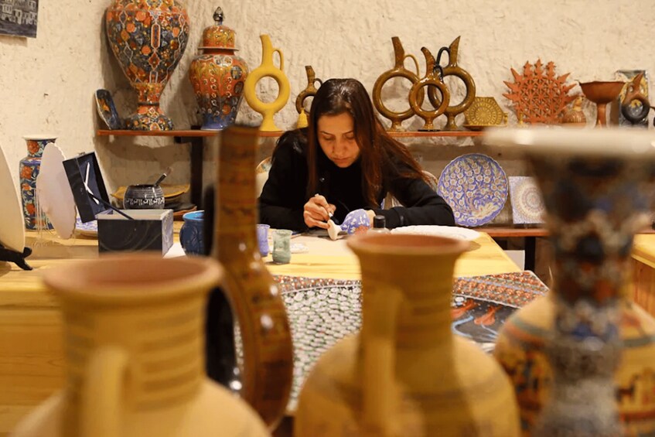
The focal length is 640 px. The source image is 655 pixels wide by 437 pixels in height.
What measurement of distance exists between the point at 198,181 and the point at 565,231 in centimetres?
332

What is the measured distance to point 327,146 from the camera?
237cm

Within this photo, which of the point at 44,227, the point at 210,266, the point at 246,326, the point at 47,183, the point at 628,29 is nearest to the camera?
the point at 210,266

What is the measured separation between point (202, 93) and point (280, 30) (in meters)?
0.62

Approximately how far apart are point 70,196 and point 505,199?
2453 mm

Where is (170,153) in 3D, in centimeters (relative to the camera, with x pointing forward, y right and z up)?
(371, -91, 38)

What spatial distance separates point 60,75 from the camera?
2.78 meters

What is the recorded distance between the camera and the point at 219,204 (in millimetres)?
647

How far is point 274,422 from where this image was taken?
679 mm

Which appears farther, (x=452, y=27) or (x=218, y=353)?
(x=452, y=27)

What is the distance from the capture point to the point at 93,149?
3197mm

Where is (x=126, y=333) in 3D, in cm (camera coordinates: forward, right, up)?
(40, -13, -7)

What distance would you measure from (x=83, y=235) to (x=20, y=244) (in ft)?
1.55

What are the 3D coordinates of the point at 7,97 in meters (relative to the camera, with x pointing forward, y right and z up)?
(2.34, -1.17, 0.45)

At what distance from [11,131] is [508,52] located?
8.30 ft

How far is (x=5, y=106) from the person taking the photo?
91.6 inches

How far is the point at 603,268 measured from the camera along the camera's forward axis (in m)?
0.48

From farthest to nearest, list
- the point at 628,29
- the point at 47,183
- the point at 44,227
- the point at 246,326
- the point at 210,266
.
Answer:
1. the point at 628,29
2. the point at 44,227
3. the point at 47,183
4. the point at 246,326
5. the point at 210,266

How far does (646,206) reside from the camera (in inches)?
19.1

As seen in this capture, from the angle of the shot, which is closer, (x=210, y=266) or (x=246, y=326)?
(x=210, y=266)

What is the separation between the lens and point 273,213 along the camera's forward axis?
236 centimetres

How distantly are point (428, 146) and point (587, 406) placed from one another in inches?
126

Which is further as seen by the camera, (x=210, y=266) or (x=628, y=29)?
(x=628, y=29)
